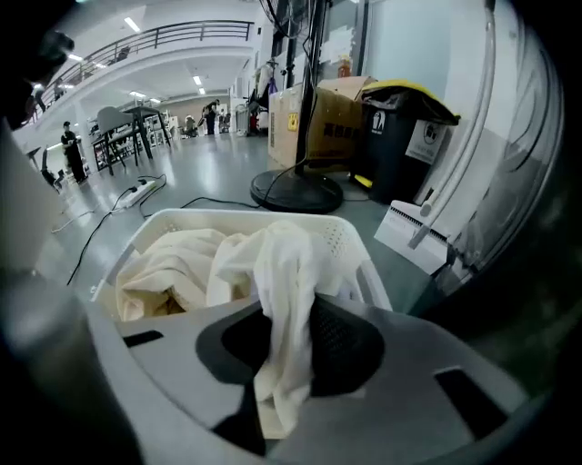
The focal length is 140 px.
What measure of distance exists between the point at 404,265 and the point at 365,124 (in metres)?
0.680

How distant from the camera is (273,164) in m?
0.889

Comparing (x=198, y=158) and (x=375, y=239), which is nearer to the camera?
(x=375, y=239)

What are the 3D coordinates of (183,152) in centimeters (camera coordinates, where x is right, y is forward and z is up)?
(-139.3, 131.4, 96.1)

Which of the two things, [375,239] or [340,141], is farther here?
[340,141]

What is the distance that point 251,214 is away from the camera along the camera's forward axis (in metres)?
0.222

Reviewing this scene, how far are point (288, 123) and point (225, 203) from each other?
565 millimetres

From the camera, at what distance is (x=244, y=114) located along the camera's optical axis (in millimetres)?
2308

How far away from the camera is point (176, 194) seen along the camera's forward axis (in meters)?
0.519

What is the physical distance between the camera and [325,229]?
9.52 inches

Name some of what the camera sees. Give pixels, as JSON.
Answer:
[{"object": "white cloth garment", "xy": [284, 272]}]

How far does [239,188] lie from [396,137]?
2.336 ft

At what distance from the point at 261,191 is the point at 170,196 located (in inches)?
17.67

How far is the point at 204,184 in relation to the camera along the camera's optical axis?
0.610 metres

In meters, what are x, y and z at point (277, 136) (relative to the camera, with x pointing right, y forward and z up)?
(-0.113, 0.823, 0.620)

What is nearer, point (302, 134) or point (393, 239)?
point (393, 239)

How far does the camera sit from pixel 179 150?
1.456 m

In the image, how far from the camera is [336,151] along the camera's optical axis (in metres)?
0.793
